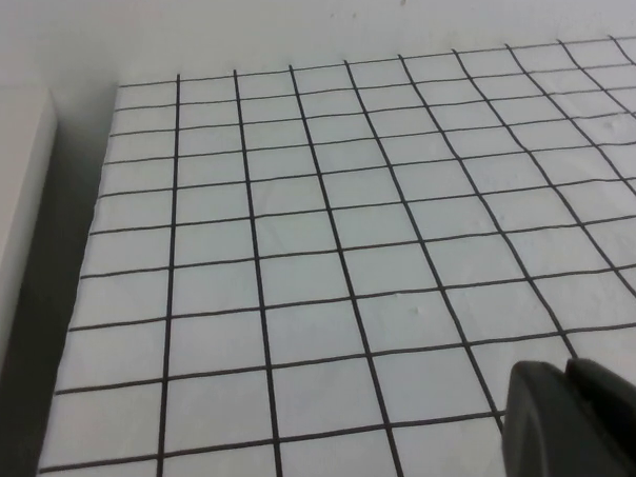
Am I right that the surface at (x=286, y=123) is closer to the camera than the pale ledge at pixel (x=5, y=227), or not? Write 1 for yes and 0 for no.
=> 0
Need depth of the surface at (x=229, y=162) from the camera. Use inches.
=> 17.8 inches.
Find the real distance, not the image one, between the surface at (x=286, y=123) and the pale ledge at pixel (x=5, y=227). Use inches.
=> 8.4 inches.
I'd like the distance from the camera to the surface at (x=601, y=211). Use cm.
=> 41.2 centimeters.
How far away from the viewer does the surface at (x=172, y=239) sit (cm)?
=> 38.7 centimeters.
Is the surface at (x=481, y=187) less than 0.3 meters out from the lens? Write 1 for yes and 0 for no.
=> 0
